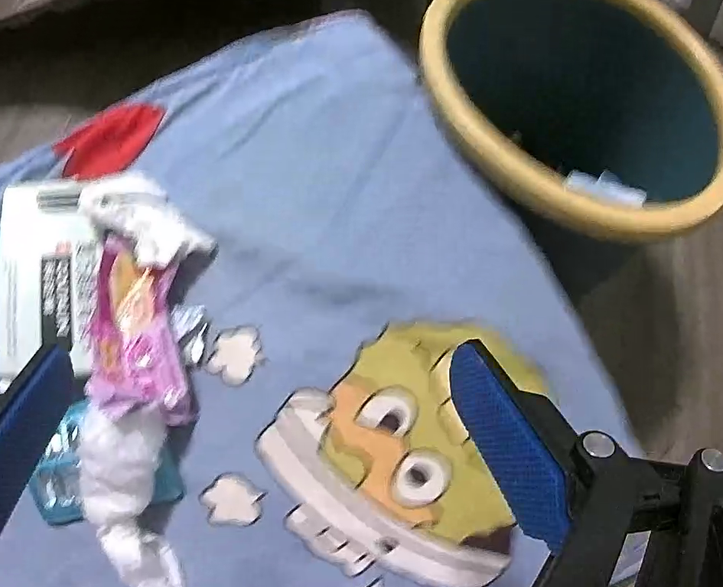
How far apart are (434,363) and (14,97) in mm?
882

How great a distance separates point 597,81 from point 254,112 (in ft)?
1.084

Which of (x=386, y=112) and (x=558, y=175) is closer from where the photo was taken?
(x=386, y=112)

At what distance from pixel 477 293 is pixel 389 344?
0.053 meters

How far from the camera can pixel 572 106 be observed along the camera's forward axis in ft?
1.386

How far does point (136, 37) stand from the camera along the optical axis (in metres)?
0.670

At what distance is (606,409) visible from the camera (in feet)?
0.730

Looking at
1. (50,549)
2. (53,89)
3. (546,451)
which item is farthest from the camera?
(53,89)

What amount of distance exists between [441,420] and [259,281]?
0.125m

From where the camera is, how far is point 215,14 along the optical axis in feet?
2.215

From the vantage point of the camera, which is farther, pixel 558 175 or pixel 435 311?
pixel 558 175

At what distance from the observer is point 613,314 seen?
0.481 metres

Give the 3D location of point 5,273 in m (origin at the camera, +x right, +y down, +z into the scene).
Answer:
(-0.208, -0.005, 0.221)

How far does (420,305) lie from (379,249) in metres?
0.040

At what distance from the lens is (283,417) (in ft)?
0.766

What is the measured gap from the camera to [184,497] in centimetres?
21.8

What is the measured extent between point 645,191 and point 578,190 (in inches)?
8.93

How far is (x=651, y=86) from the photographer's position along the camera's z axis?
1.114 ft

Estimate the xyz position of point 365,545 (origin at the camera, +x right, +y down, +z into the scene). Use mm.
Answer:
(8, 123, 207)

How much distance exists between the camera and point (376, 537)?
20.8cm

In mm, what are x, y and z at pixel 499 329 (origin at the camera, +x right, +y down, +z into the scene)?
(73, 20, 240)

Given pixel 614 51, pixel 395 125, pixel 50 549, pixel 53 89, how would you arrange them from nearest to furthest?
1. pixel 50 549
2. pixel 395 125
3. pixel 614 51
4. pixel 53 89

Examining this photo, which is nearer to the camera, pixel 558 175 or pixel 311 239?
pixel 311 239
